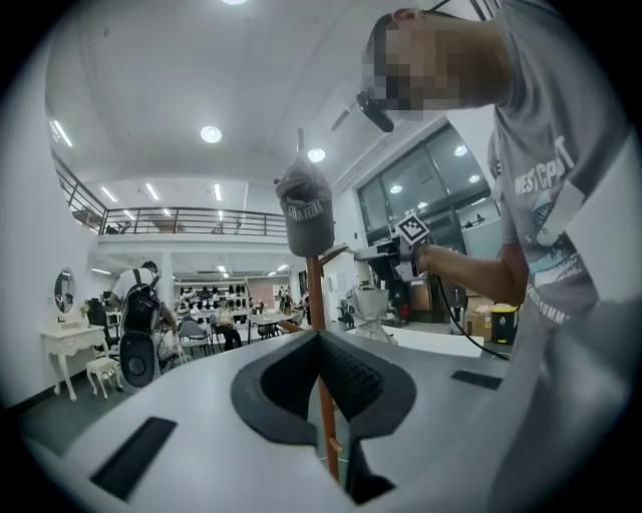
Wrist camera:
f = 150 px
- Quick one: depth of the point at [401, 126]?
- About 2.749 m.
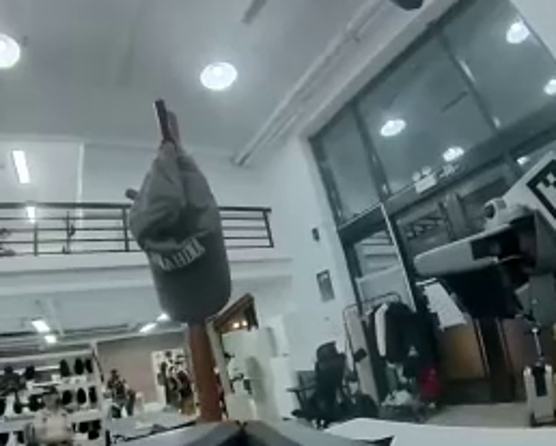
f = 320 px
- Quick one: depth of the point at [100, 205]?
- About 4.259 m.
